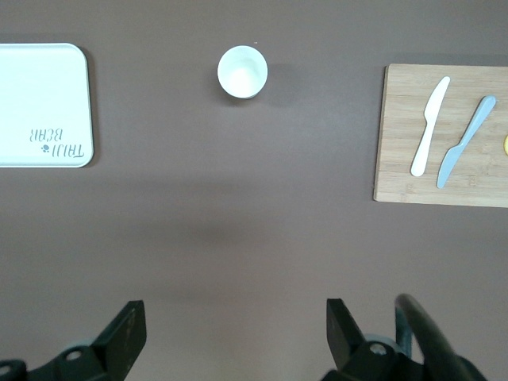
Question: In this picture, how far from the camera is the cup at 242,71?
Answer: About 54 cm from the camera.

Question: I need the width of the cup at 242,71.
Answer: My estimate is 8 cm.

